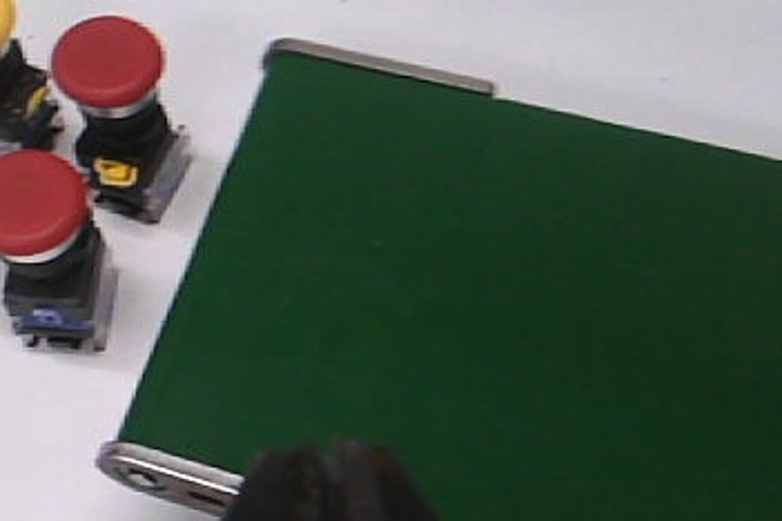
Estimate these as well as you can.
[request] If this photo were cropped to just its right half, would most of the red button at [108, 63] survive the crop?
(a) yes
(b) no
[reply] b
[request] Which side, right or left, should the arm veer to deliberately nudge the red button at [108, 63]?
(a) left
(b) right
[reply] a
